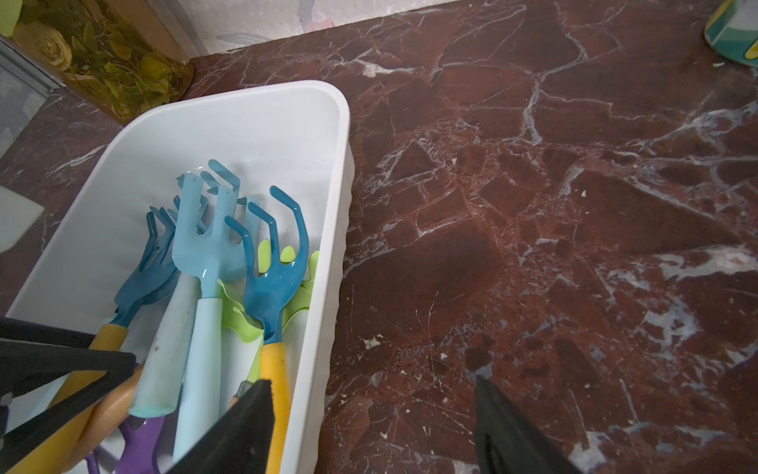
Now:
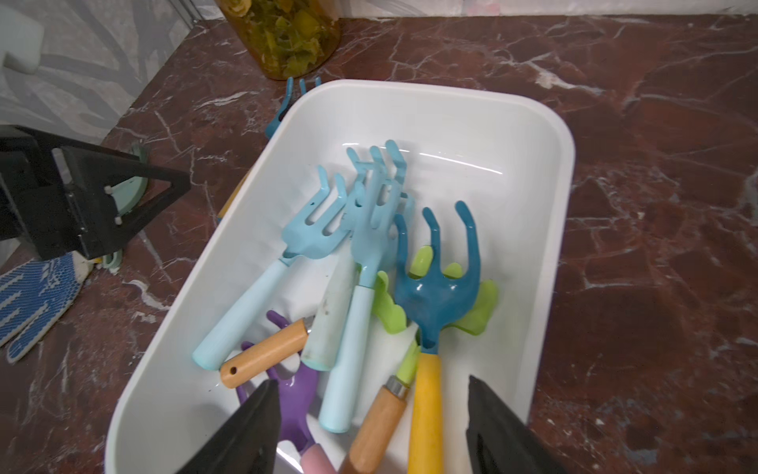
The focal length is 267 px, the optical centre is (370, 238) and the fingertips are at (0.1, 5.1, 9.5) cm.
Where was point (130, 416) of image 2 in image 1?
out of view
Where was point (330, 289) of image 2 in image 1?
[162, 322]
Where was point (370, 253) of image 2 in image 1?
[206, 262]
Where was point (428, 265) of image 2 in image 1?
[269, 258]
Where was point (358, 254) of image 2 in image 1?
[189, 267]
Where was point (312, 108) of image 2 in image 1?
[136, 141]
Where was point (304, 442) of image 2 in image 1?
out of view
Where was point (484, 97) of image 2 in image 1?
[281, 88]
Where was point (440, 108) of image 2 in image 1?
[256, 110]
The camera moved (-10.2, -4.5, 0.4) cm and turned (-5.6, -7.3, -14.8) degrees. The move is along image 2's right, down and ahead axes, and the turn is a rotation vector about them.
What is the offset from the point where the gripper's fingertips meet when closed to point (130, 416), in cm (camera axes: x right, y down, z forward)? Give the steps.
In image 1: out of view, so can't triangulate
Depth ≈ 18.9 cm
Right of the camera ≈ -17.1 cm
Down from the camera ≈ 11.8 cm
Offset = (right, down, depth) - fingertips = (-17.1, 11.8, 18.9) - (0.1, 5.1, 9.5) = (-17.2, 6.7, 9.4) cm
Between the fingers? no
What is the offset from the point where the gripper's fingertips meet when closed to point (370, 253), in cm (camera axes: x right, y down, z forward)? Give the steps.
In image 1: (206, 262)
Lens distortion: small
With the camera's turn undone = (206, 262) rotated by (5.6, 7.3, 14.8) degrees = (252, 200)
Parallax in x = 252 - 370 = -118 px
Pixels from centre = 252 - 370 = -118 px
Depth = (focal length * move right - pixels from centre * move ahead) / parallax = (267 * (-10.2) - (-118) * 0.4) / (-118) = (-2723.4 - (-47.2)) / (-118) = -2676.2 / (-118) = 22.7 cm
Right of the camera = (x - centre x) * depth / focal length = (370 - 370) * 22.7 / 267 = 0.0 cm
Down from the camera = (y - centre y) * depth / focal length = (253 - 238) * 22.7 / 267 = 1.3 cm
Offset = (right, down, depth) - fingertips = (0.0, 1.3, 22.7) - (0.1, 5.1, 9.5) = (-0.1, -3.8, 13.2) cm
Between the fingers? no
